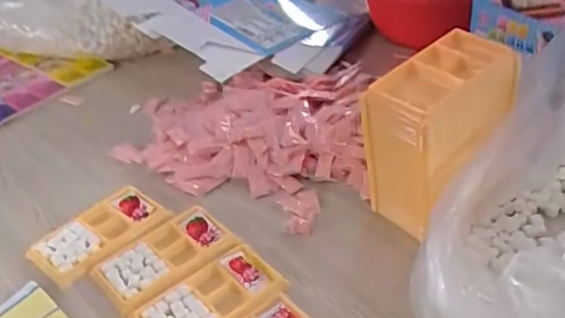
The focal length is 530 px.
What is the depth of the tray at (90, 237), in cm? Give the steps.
Edges: (41, 271), (149, 197)
Actual size ≈ 14.2 cm
Size in pixels = √((149 - 41)² + (271 - 197)²) = 131 px
Distance from the camera = focal length × actual size / size in pixels = 530 × 14.2 / 131 = 57.5 cm
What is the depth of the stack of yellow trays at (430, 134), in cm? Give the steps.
Edges: (488, 39), (371, 208)
Actual size ≈ 20.6 cm
Size in pixels = √((488 - 371)² + (208 - 39)²) = 206 px
Distance from the camera = focal length × actual size / size in pixels = 530 × 20.6 / 206 = 53.0 cm
